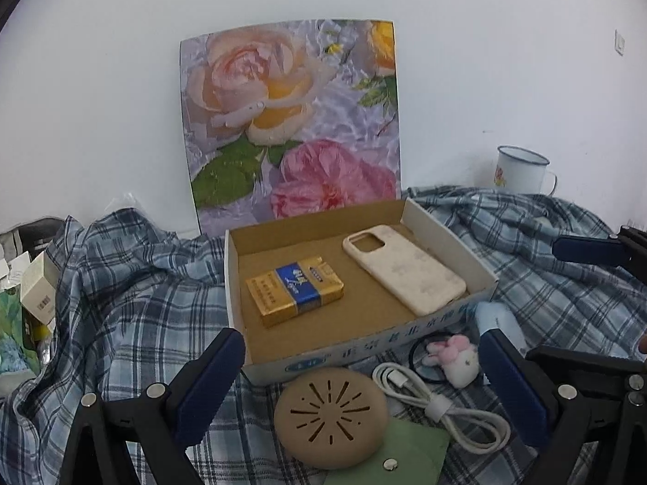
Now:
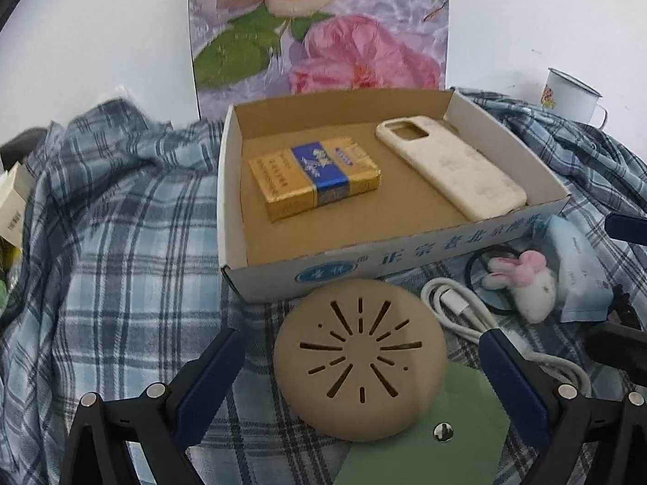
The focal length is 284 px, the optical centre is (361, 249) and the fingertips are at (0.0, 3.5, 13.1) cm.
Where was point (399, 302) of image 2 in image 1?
[355, 382]
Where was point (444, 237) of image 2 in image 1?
[387, 334]
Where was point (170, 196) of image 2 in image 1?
[185, 302]
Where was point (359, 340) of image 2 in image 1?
[328, 406]
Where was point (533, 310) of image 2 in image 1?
[456, 380]
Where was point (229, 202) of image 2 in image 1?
[234, 312]
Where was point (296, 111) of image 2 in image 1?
[279, 232]
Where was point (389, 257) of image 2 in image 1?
[347, 353]
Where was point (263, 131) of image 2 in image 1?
[253, 249]
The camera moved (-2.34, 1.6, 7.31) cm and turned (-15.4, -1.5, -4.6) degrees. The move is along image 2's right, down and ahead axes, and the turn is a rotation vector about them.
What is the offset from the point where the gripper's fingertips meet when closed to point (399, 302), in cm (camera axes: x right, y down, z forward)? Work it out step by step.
Match in image 1: (355, 382)
Lens distortion: too large to triangulate
Depth ≈ 13.5 cm
Right of the camera = (x − centre x) × depth / focal length = (399 − 361) × 13.5 / 284 = 1.8 cm
Down from the camera = (y − centre y) × depth / focal length = (302 − 249) × 13.5 / 284 = 2.5 cm
From the fingertips = (right, down, depth) − fingertips = (1.8, 2.5, 13.5) − (0.0, 3.5, 13.1) = (1.8, -1.0, 0.4) cm
Would the fingertips close on that exact spot? maybe
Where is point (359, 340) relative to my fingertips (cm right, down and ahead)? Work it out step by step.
Match in image 1: (328, 406)
Lens distortion: too large to triangulate
Depth ≈ 12.3 cm
Right of the camera ≈ -0.1 cm
Down from the camera ≈ 4.1 cm
From the fingertips = (right, down, depth) − fingertips = (-0.1, 4.1, 12.3) − (0.0, 3.5, 13.1) = (-0.1, 0.6, -0.8) cm
Would the fingertips close on that exact spot? yes
